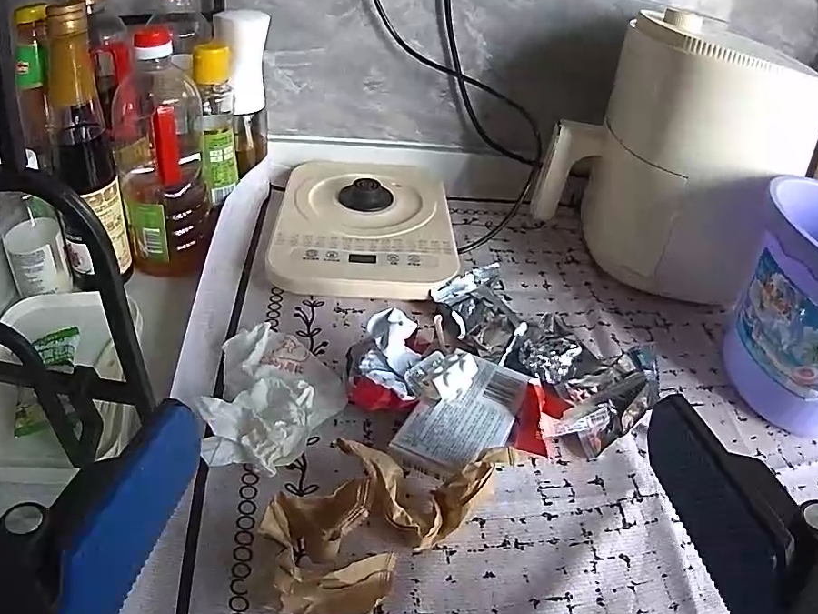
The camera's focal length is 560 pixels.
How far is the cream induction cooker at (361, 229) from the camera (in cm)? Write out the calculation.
Physical size ≈ 17.0 cm
Edges: (275, 225), (453, 235)
Size in the image = √((453 - 275)² + (235 - 225)²) = 178 px
Distance = focal length · physical size / size in the image = 560 · 17.0 / 178 = 53.5 cm
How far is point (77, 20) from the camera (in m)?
0.340
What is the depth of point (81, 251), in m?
0.420
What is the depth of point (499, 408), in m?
0.367
